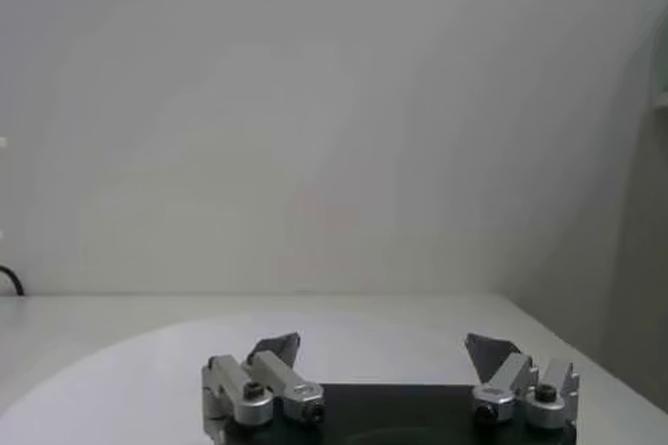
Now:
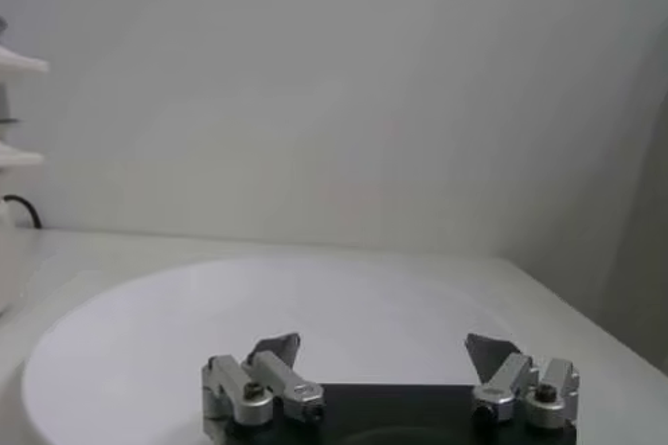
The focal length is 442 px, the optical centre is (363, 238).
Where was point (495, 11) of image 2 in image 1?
[464, 52]
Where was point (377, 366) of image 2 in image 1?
hidden
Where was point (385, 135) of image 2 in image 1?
[365, 178]
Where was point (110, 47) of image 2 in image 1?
[89, 113]
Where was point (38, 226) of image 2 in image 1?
[20, 293]
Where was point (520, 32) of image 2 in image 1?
[491, 70]
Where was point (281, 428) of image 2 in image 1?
on the gripper
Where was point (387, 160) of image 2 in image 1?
[370, 203]
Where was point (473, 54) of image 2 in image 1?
[447, 94]
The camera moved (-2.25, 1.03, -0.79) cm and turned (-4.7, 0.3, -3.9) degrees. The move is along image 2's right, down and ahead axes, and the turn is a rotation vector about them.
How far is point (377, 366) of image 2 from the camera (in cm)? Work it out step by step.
In image 1: hidden, so can't triangulate
Depth by eye ~ 31.9 cm
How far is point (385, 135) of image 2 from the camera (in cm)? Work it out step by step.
In image 1: (365, 178)
Lens distortion: small
Without the rotation = (365, 178) rotated by (4.7, -0.3, 3.9) degrees = (368, 141)
Shift in x = 368 - 385 = -17 px
Pixels from centre = 368 - 363 = 5 px
Depth = (focal length * move right - pixels from centre * move ahead) / shift = (442 * (-2.25) - 5 * (-0.79)) / (-17) = (-994.5 - (-3.95)) / (-17) = -990.55 / (-17) = 58.3 cm
